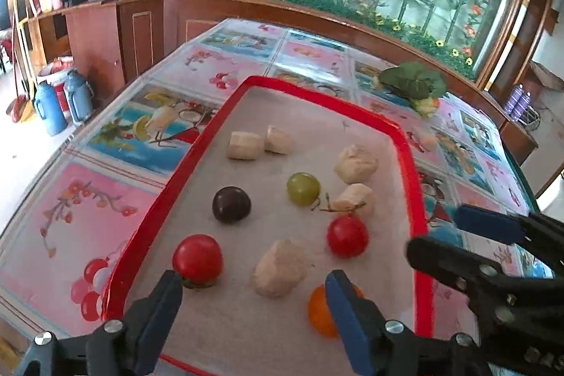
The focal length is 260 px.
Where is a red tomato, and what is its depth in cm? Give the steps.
Pixel: (198, 259)
Edges: (177, 247), (221, 270)
Span in pixels = sqrt((221 - 177)^2 + (270 - 247)^2) = 50 px
Physical span: about 3.0 cm
Depth = focal length * physical span / span in pixels = 260 * 3.0 / 50 = 15.6 cm
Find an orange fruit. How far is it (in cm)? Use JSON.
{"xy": [320, 318], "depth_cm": 13.5}
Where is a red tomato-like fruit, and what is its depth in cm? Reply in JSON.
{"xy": [346, 232], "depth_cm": 17.1}
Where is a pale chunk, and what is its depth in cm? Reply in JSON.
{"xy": [280, 269], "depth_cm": 13.8}
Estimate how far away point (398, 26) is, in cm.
89.8
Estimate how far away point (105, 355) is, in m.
0.06
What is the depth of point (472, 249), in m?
0.21
